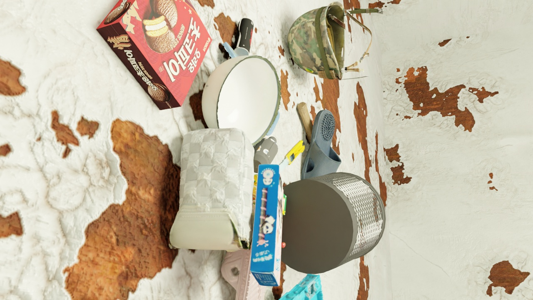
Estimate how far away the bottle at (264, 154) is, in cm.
78.0
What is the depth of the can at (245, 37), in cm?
76.0
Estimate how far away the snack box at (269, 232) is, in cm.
54.5
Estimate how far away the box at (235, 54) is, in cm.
76.0
